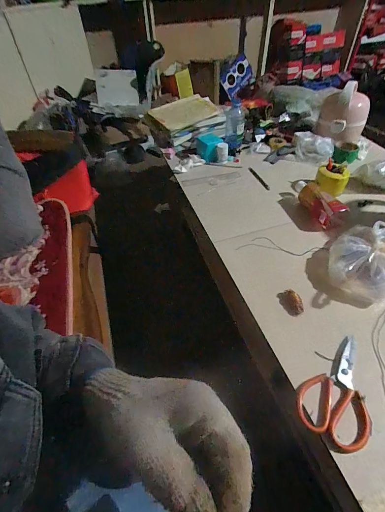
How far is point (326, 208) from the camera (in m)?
0.735
